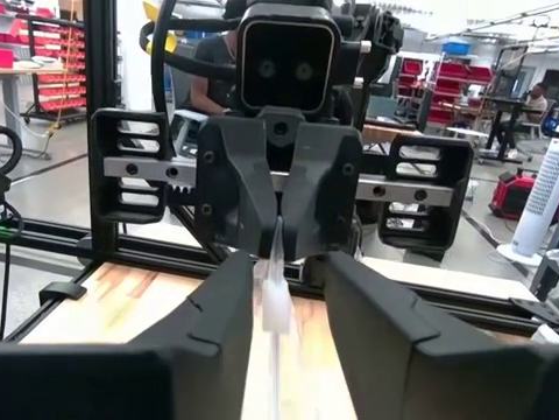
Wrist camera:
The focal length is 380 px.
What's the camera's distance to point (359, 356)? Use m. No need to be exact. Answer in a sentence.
The camera is separated from point (359, 356) by 0.08 m.
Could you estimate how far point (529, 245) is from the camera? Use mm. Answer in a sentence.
Seen from the camera, point (529, 245) lies at a depth of 2622 mm.
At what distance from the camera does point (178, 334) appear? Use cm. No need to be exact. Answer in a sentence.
Relative to the camera, point (178, 334) sits at a depth of 6 cm.
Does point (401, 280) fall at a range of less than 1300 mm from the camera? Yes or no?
Yes.
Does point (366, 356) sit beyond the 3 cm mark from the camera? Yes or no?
Yes.
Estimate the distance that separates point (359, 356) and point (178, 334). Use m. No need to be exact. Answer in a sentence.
The Euclidean distance from point (359, 356) to point (178, 334) measures 0.04 m.
